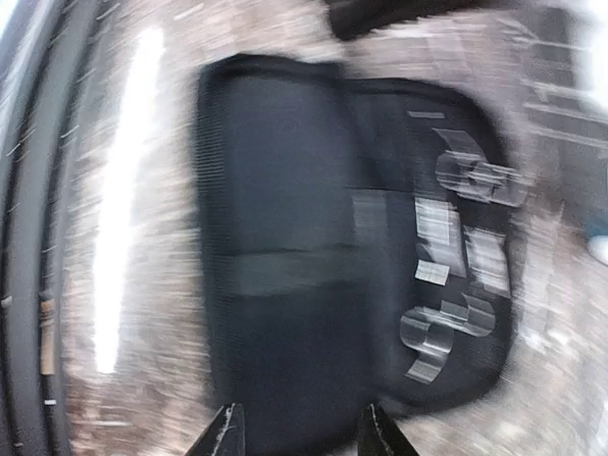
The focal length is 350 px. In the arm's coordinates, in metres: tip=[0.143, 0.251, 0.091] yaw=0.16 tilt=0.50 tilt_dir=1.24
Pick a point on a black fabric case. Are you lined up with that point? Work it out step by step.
Black fabric case: at (315, 161)
Going straight down, the gripper lands at: (261, 342)
Offset right in the image ~ 0.029 m
Offset up in the image ~ 0.095 m
Image right, in the arm's axes = (cos(yaw), sin(yaw)) = (cos(0.16), sin(0.16)) = (0.987, 0.159)
Image up, in the arm's axes = (-sin(yaw), cos(yaw)) = (-0.159, 0.987)
Move = offset right * image right + offset up * image up = 0.029 * (0.987, 0.159) + 0.095 * (-0.159, 0.987) = (0.014, 0.098) m
Goal = tip + move = (0.143, 0.251) + (0.014, 0.098) = (0.157, 0.349) m
Length of the move = sqrt(0.014**2 + 0.098**2) = 0.099 m
Lined up (within 0.02 m)? 0.099 >= 0.02, so no
